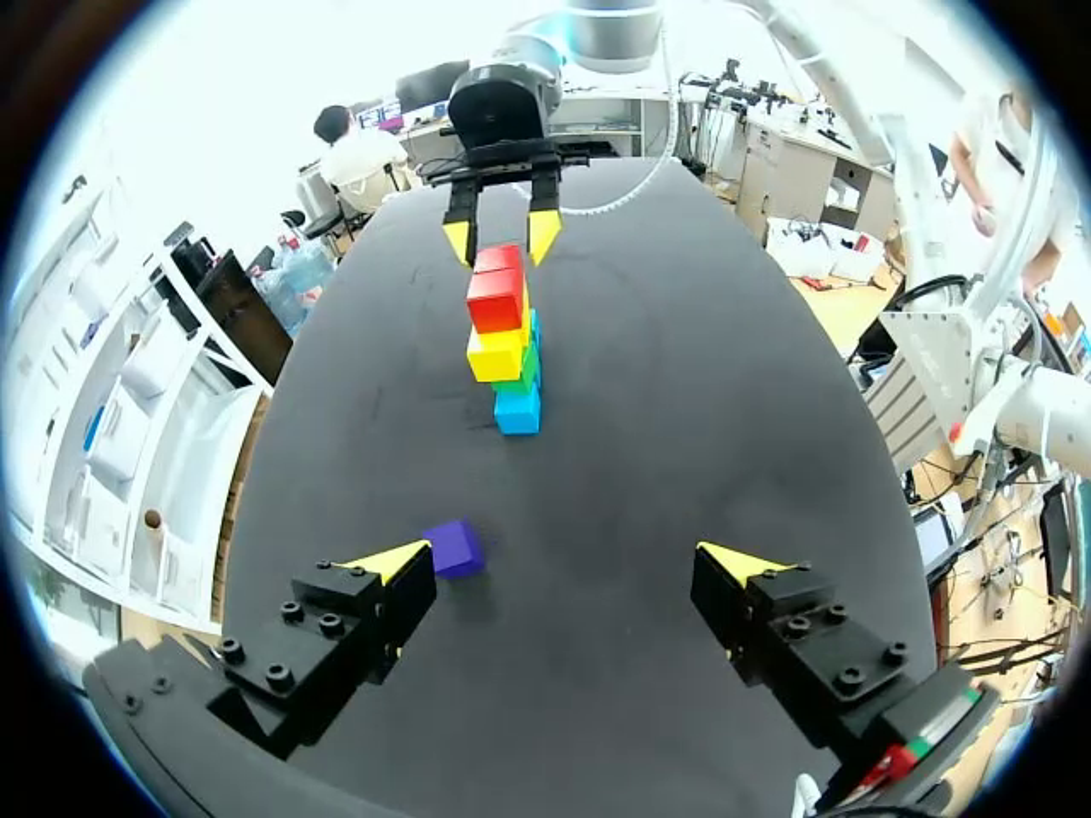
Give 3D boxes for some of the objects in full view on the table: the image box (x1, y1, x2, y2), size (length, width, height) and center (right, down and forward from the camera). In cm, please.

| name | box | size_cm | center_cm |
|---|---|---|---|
| blue cube | [494, 383, 540, 435] | [3.2, 3.0, 3.2] | [-2.0, 0.1, 28.5] |

